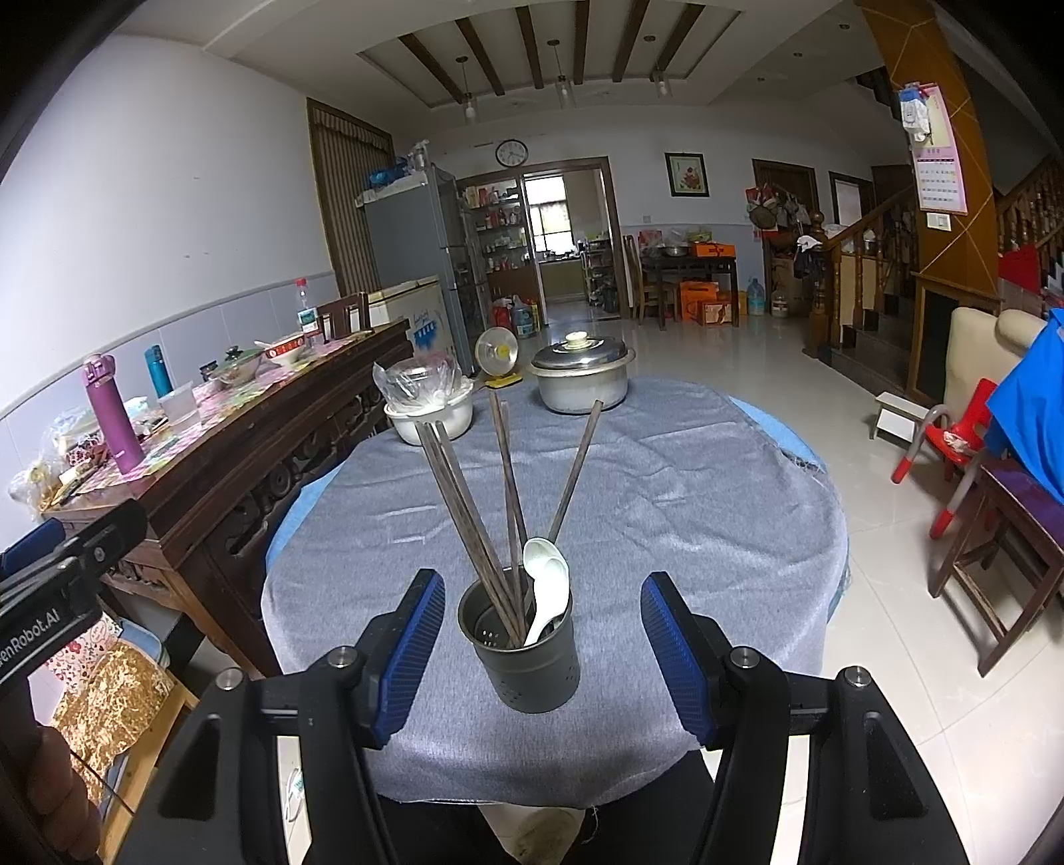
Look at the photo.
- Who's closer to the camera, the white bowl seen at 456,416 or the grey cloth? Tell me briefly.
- The grey cloth is in front.
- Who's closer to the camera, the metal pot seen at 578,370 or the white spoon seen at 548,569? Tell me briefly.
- The white spoon is in front.
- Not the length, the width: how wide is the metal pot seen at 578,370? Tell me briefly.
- Probably around 0.189 metres.
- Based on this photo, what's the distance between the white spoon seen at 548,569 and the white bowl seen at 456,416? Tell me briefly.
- I'd say 0.534 metres.
